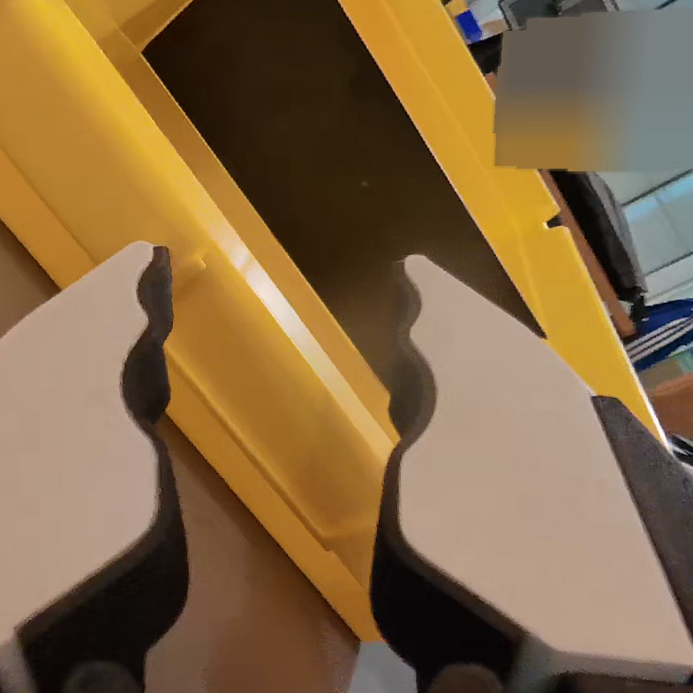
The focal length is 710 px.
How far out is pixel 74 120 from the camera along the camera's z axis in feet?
0.436

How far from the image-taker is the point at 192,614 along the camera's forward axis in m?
0.166

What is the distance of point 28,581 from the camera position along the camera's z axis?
0.222 ft

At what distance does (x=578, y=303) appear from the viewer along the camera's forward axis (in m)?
0.338

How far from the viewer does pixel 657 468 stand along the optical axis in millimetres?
84

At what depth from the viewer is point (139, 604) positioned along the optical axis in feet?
0.232

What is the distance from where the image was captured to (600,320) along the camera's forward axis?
32.7cm

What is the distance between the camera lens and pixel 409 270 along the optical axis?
0.390 ft

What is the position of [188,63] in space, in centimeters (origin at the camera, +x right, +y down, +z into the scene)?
(-6.0, -10.8, 25.9)

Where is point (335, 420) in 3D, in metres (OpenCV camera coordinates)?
(-0.003, 0.016, 0.165)

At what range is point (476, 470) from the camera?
0.271 feet
